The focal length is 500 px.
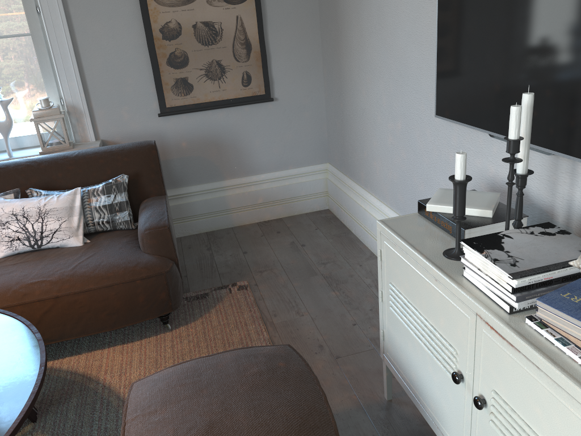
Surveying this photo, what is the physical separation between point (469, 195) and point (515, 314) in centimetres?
58

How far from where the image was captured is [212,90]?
3.38 meters

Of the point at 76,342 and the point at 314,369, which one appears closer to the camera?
the point at 314,369

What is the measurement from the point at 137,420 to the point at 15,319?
2.47 feet

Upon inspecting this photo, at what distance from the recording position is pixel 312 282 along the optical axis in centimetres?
287

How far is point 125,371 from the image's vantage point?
2265 mm

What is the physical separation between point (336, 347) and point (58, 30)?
8.09 ft

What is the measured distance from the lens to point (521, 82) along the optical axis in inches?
63.1

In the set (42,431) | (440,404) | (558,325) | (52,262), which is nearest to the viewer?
(558,325)

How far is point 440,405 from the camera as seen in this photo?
4.89 ft

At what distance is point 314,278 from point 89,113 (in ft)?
5.88

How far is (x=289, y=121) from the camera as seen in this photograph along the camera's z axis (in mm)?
3622

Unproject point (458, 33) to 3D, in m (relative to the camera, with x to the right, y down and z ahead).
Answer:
(0.63, -0.68, 1.87)

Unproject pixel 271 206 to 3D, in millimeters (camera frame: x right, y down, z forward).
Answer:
(-143, -63, 3776)

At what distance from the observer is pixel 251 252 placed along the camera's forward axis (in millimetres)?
3303

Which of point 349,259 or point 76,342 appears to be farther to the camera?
point 349,259

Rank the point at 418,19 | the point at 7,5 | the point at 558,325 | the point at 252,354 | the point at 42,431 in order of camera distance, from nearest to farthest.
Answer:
the point at 558,325, the point at 252,354, the point at 42,431, the point at 418,19, the point at 7,5

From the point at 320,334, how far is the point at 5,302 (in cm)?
142

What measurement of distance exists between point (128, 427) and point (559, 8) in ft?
5.50

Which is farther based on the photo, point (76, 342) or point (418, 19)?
point (76, 342)

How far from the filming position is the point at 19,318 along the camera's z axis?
1.85 metres

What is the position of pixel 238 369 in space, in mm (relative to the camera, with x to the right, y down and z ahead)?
(-161, 474, 1544)

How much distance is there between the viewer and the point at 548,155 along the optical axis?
1599mm
